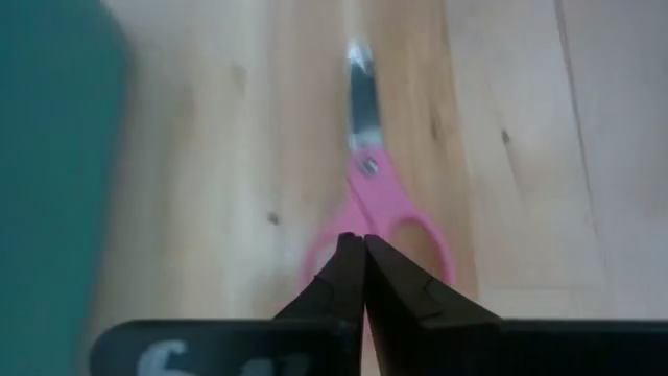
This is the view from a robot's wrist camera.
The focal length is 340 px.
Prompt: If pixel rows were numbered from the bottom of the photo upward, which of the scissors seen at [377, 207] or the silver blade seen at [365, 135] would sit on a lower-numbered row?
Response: the scissors

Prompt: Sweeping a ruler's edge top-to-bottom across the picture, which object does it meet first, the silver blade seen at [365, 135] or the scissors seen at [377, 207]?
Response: the silver blade

